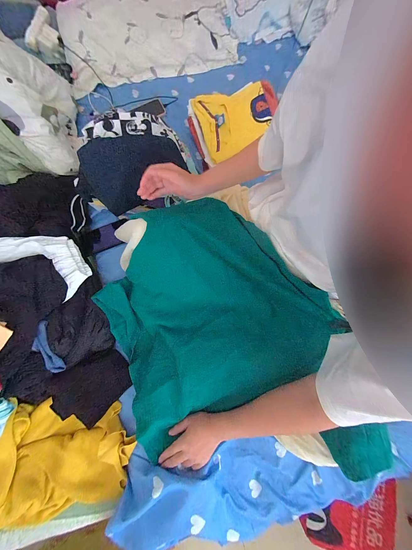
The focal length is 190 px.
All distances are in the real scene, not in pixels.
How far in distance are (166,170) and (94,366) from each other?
1.696ft

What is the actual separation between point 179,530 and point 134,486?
12.2cm

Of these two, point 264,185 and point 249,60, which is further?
point 249,60

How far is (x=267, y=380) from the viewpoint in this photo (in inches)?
14.85

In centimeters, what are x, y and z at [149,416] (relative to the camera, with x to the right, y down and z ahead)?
(-13.1, 32.8, 45.1)

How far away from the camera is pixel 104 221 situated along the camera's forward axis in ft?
2.087

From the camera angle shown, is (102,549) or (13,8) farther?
(13,8)

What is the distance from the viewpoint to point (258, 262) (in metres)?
0.460

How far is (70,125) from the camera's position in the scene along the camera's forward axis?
705 mm

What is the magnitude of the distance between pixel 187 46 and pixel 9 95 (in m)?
0.651

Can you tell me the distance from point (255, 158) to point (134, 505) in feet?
2.460

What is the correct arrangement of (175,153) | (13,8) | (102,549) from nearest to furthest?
(175,153), (102,549), (13,8)

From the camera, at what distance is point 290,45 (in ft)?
2.631

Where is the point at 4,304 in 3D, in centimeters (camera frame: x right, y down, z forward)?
(-44.1, 6.4, 42.5)

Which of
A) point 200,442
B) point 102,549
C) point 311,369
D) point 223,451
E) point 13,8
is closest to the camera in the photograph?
point 311,369

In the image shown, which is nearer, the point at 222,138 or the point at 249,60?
the point at 222,138

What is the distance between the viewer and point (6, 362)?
43.6 centimetres

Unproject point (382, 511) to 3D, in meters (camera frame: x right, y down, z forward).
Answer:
(0.562, 0.752, 0.619)

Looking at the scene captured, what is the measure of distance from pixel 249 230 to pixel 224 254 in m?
0.080

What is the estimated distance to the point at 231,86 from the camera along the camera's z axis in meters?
0.793

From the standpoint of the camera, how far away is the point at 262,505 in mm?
426

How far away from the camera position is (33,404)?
0.519 meters

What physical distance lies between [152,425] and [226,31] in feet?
4.513
